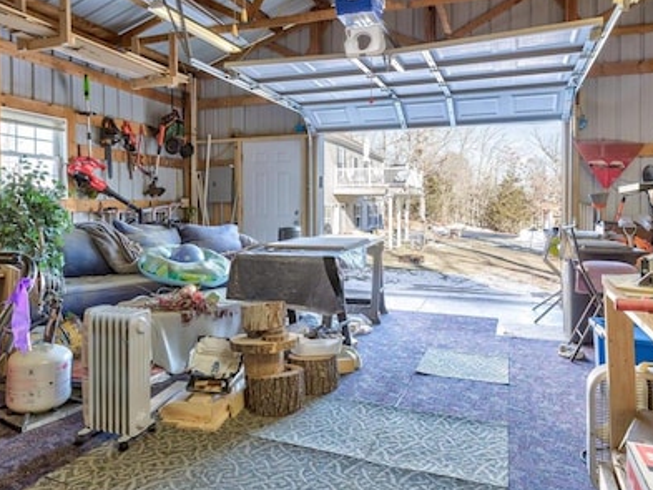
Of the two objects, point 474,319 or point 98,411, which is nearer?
point 98,411

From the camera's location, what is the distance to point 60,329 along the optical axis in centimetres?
362

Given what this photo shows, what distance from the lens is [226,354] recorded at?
3071 mm

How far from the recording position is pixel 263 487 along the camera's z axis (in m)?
2.23

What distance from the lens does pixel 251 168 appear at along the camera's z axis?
25.4 feet

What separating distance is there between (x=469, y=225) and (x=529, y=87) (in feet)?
19.2

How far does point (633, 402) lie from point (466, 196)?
377 inches

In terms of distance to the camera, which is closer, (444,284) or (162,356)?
(162,356)

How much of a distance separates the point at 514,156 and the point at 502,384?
322 inches

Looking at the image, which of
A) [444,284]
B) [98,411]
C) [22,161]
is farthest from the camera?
[444,284]

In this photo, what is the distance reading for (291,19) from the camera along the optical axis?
5132 mm

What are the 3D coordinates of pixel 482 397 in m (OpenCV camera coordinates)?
(1.05, 1.01, 3.25)

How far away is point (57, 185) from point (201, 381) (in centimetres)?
239

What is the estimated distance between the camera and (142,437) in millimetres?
2687

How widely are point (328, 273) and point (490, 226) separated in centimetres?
811

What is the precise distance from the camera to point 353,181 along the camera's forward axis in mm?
11202

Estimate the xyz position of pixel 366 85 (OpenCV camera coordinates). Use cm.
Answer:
(49, -195, 569)

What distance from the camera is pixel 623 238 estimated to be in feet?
16.3

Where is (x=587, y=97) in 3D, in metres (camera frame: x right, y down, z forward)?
(3.36, -1.91, 5.99)

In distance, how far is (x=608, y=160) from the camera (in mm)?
5664

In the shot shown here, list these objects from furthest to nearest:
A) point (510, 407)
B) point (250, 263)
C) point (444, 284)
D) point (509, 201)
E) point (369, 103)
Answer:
point (509, 201), point (444, 284), point (369, 103), point (250, 263), point (510, 407)

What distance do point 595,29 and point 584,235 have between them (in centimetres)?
191

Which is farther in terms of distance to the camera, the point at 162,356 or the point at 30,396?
the point at 162,356
